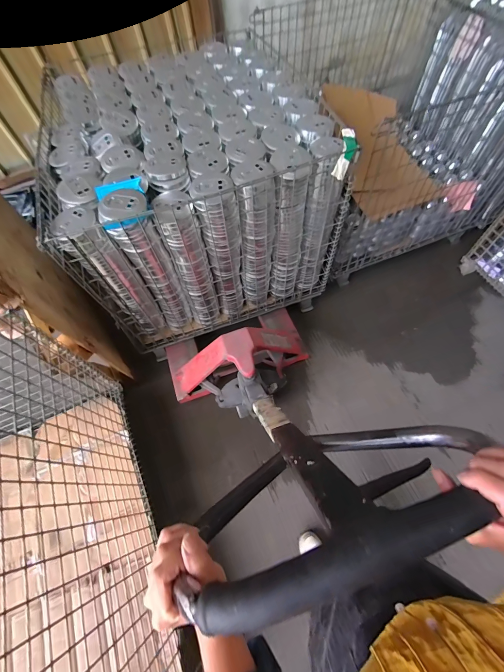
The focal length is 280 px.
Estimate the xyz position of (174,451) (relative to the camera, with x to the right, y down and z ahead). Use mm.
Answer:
(-337, 501, 1233)

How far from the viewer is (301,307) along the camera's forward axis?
5.315ft

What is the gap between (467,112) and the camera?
5.032 ft

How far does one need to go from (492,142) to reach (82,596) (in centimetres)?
243.3

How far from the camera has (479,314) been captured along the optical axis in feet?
5.366

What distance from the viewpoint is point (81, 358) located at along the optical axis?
3.497 feet

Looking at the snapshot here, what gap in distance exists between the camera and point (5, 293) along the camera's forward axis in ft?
2.570

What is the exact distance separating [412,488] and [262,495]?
626mm

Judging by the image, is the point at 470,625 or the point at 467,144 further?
the point at 467,144

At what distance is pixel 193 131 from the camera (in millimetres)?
1046

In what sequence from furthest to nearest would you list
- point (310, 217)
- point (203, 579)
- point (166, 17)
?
point (166, 17), point (310, 217), point (203, 579)

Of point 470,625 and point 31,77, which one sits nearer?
point 470,625

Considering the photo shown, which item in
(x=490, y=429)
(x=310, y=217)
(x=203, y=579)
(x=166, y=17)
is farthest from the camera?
(x=166, y=17)

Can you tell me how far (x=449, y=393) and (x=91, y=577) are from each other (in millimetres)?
1605

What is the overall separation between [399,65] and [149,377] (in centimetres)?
243.0

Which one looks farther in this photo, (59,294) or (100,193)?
(59,294)

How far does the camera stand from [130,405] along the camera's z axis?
1317mm

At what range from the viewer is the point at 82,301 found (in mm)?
1407

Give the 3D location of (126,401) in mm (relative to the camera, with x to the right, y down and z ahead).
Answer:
(-585, 307, 1328)

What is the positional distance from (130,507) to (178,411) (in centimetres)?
42.2

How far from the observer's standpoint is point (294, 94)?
1137 mm

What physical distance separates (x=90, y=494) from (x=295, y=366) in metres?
0.998

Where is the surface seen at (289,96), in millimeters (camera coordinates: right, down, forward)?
(148, -954, 1137)
